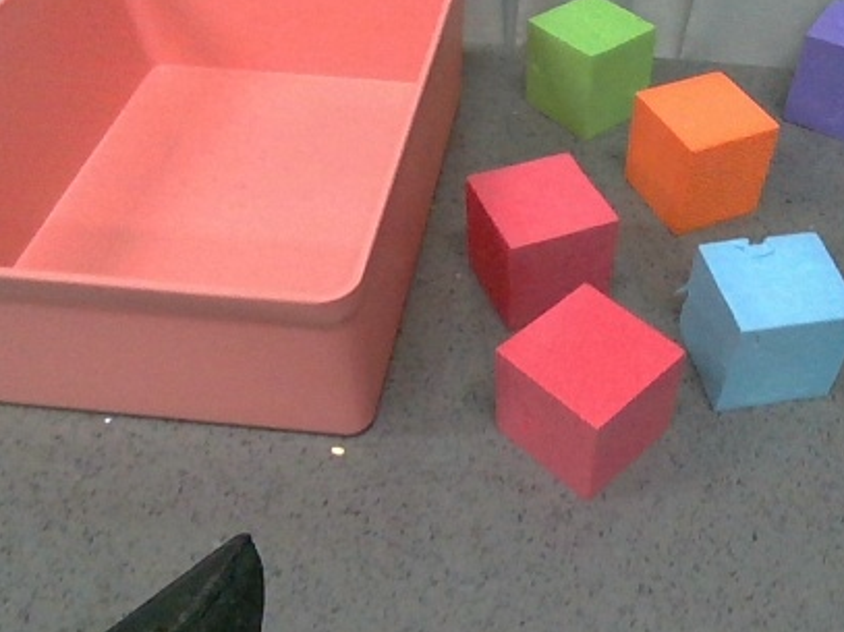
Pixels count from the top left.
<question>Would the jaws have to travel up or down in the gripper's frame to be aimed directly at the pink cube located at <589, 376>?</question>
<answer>down</answer>
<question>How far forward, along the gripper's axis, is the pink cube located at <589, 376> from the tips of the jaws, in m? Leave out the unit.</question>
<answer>0.232</answer>
